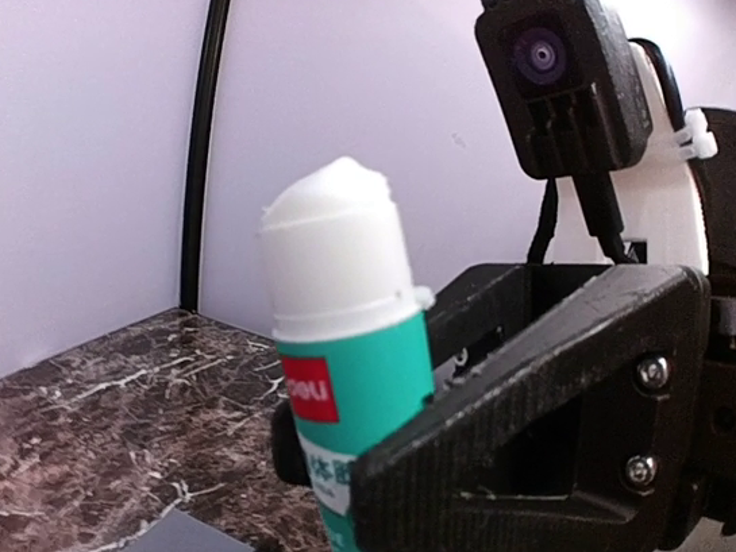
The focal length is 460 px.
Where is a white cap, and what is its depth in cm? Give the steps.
Location: (339, 278)
Opposite edges: (299, 180), (360, 333)
Apparent size = √((360 - 299)² + (333 - 180)²) = 165 px
Real size ≈ 2.3 cm
Distance = focal length · real size / apparent size = 460 · 2.3 / 165 = 6.4 cm
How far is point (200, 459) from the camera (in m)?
0.483
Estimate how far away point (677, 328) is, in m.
0.078
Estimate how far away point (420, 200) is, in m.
0.735
